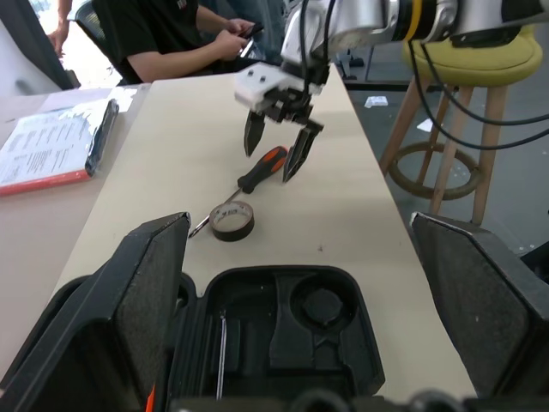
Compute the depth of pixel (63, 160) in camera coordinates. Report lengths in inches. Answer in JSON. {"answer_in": 18.2}
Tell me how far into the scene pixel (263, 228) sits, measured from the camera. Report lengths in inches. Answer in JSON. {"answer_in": 14.7}
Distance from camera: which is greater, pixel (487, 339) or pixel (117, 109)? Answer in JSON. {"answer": "pixel (117, 109)"}
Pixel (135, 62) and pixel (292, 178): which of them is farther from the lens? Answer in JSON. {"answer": "pixel (135, 62)"}
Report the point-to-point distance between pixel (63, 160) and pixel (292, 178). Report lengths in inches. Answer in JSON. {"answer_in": 12.4}
